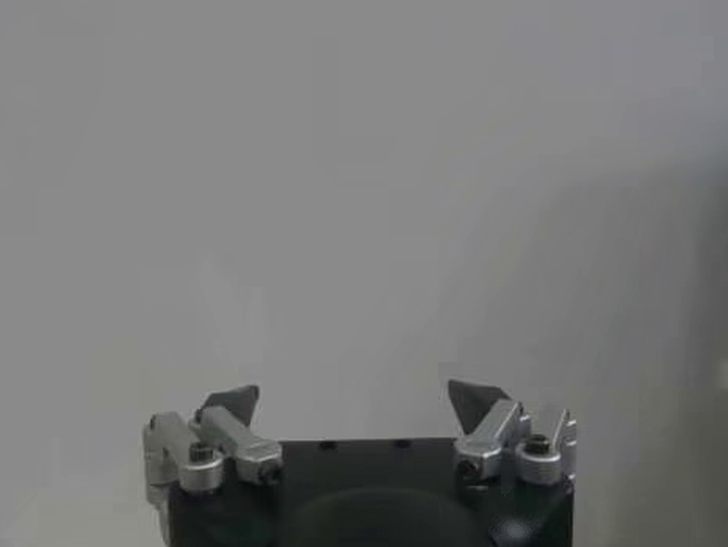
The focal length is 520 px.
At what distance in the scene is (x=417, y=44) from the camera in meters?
0.415

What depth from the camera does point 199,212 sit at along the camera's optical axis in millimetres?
419

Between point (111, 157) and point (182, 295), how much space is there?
0.123 m

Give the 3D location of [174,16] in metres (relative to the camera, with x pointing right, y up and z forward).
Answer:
(-0.145, 0.196, 0.391)

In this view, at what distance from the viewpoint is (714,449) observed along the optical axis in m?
0.489

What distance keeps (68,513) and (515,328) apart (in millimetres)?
432

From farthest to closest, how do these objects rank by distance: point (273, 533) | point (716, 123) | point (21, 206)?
1. point (716, 123)
2. point (21, 206)
3. point (273, 533)

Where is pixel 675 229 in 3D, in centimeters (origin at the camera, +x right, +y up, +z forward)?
(27.0, 3.8, 45.9)

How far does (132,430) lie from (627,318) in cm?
44.7

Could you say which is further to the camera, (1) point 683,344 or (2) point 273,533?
(1) point 683,344

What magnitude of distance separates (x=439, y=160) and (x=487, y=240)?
0.079 m

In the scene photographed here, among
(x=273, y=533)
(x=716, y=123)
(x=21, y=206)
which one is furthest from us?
(x=716, y=123)

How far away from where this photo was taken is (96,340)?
43.0cm

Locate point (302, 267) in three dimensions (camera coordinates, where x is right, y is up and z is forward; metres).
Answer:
(-0.052, 0.005, 0.434)

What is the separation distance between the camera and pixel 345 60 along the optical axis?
0.412 metres

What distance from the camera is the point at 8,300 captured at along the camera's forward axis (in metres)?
0.416

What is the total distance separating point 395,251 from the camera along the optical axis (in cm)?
43.9

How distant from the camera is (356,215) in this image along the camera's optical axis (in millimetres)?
432

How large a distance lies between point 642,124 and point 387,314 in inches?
10.49

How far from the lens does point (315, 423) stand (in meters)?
0.456

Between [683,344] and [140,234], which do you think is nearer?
[140,234]

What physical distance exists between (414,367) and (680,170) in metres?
0.283

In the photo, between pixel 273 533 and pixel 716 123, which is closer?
pixel 273 533
